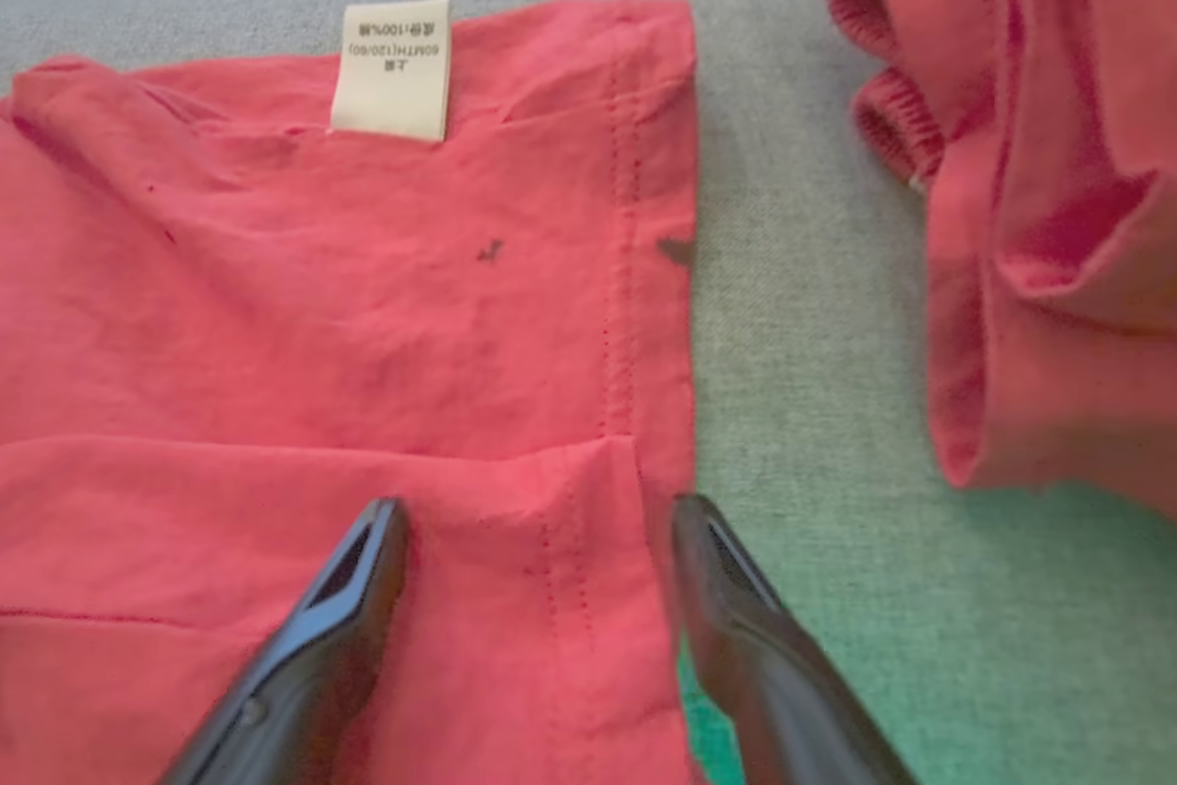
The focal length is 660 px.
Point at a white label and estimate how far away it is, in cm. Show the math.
Location: (393, 65)
Opposite edges: (341, 61), (449, 70)
Span in the image = √((449 - 341)² + (70 - 61)²) = 108 px
Real span ≈ 2.6 cm
Depth = focal length × real span / span in the image = 660 × 2.6 / 108 = 15.9 cm
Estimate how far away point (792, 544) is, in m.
0.12
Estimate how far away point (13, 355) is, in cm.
12.5
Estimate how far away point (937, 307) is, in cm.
10.8
